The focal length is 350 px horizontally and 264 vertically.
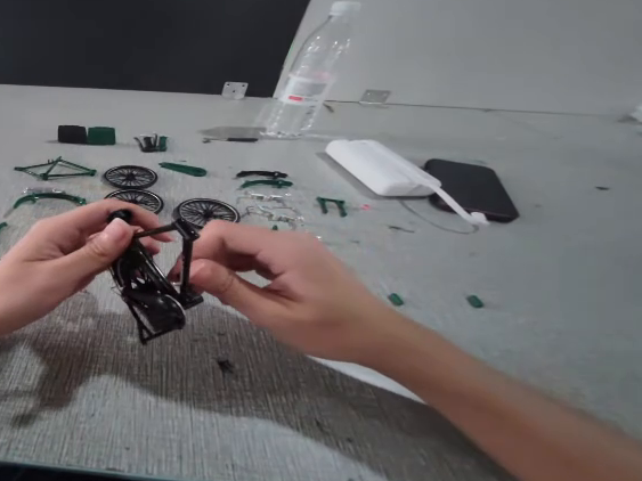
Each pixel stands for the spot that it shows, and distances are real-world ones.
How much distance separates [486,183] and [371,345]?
45.1cm

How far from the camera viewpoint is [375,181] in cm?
52.1

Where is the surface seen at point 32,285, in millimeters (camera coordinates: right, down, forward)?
(-132, 34, 142)

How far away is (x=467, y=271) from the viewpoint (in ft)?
1.444

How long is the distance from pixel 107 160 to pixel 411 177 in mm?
364

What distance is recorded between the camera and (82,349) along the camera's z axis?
20.8 centimetres

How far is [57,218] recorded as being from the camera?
159mm

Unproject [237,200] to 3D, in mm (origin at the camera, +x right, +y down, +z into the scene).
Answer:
(-83, -60, 422)

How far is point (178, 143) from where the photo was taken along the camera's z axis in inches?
19.88

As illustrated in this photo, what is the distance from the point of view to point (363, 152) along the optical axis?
564mm

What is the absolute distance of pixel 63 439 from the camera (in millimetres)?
166

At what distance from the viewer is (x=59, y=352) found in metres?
0.198

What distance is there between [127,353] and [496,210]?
46.3cm

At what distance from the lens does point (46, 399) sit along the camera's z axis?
17.4cm

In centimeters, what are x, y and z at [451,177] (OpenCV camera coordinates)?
(14.3, -10.7, 59.4)
